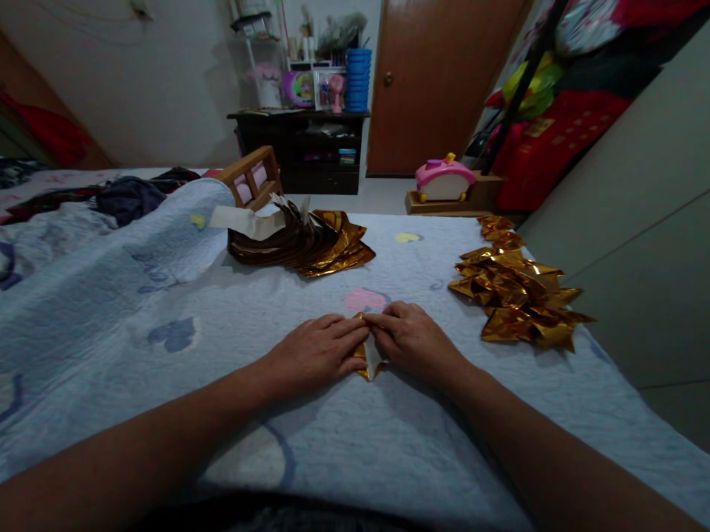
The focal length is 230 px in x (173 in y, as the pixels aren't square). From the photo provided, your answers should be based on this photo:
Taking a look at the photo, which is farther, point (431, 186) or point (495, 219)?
point (431, 186)

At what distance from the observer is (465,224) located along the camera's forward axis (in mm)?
580

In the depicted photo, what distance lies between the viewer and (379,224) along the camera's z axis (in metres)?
0.57

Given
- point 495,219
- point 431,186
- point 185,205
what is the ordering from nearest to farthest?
point 185,205 < point 495,219 < point 431,186

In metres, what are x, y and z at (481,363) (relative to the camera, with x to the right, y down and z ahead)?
(0.159, 0.164, 0.311)

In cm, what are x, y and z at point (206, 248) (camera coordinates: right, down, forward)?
(-37.0, -5.9, 53.7)

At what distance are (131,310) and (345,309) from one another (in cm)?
35.4

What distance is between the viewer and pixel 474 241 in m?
0.53

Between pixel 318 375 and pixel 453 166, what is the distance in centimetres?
113.9

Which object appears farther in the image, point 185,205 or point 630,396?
point 185,205

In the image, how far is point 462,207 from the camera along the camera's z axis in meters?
1.15

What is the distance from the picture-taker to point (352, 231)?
467 mm

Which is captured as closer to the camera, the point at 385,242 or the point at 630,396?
the point at 630,396

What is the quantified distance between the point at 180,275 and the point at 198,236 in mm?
138

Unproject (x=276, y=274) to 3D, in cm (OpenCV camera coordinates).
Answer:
(-14.9, 2.1, 42.0)

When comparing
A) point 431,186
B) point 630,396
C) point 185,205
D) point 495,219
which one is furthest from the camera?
point 431,186

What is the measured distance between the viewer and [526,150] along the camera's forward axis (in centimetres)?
92.6

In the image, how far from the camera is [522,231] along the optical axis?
1078 mm

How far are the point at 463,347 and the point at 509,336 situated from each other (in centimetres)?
5.9

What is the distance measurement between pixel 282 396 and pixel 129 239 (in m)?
0.41

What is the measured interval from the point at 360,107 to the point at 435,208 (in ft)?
3.52

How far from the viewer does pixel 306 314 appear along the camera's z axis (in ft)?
1.14

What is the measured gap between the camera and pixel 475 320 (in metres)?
0.36
